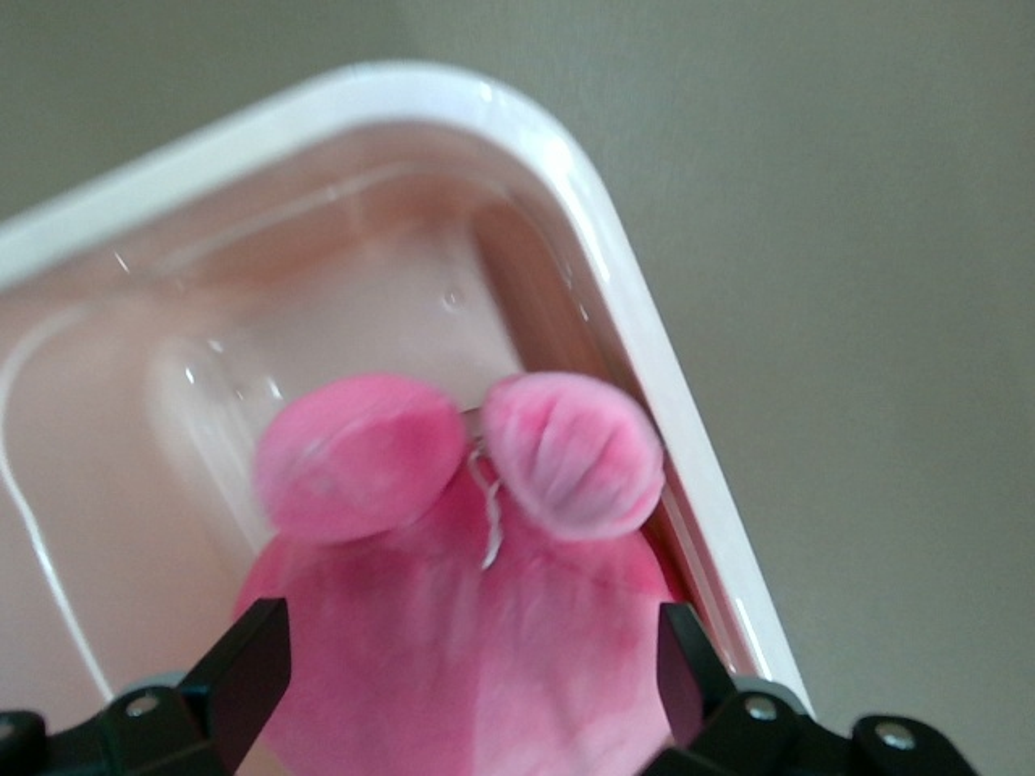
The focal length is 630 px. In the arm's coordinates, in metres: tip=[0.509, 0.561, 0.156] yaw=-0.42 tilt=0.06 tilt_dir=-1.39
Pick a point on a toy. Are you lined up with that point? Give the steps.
Toy: at (471, 663)
Spot straight below the gripper: (482, 575)
Gap right in the picture ≈ -0.004 m
Gap up in the picture ≈ -0.025 m
Picture right, in the arm's axes = (cos(yaw), sin(yaw)) = (cos(-0.42), sin(-0.42)) = (0.913, -0.408)
Picture up, in the arm's axes = (-sin(yaw), cos(yaw)) = (0.408, 0.913)
Move = gap right · picture right + gap up · picture up = -0.004 · (0.913, -0.408) + (-0.025) · (0.408, 0.913) = (-0.014, -0.021) m
Goal = tip + move = (0.509, 0.561) + (-0.014, -0.021) = (0.495, 0.540) m
Distance to move = √((-0.014)² + (-0.021)²) = 0.025 m
Lined up (within 0.02 m)? 0.025 ≥ 0.02, so no
